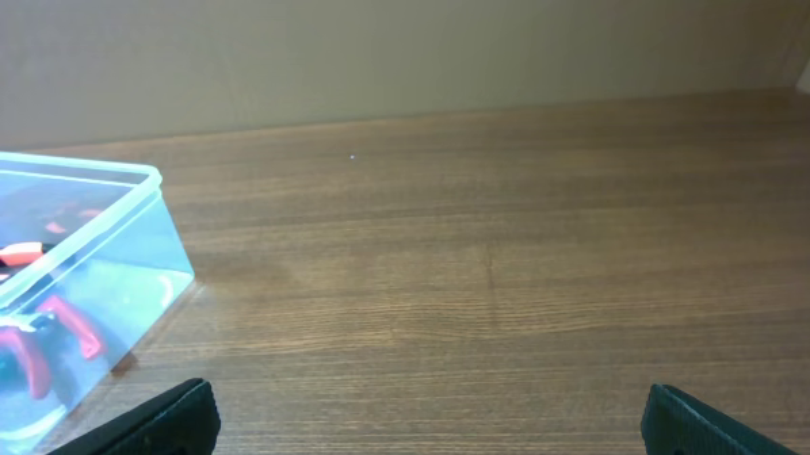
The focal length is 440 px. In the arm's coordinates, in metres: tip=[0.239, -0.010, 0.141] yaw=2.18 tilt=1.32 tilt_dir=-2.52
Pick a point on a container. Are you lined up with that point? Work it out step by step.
Container: at (86, 298)
Going straight down, the gripper lands: below the image
Offset right in the image ≈ -0.222 m
Offset up in the image ≈ 0.136 m
Image right, in the arm's axes = (cos(yaw), sin(yaw)) = (cos(2.18), sin(2.18)) = (-0.572, 0.820)
Image up, in the arm's axes = (-sin(yaw), cos(yaw)) = (-0.820, -0.572)
Move = offset right × image right + offset up × image up = -0.222 × (-0.572, 0.820) + 0.136 × (-0.820, -0.572) = (0.015, -0.260) m
New position = tip + move = (0.239, -0.010) + (0.015, -0.260) = (0.254, -0.270) m
Length of the move = √(0.015² + (-0.260)²) = 0.260 m
Lined up (within 0.02 m)? 0.260 ≥ 0.02, so no
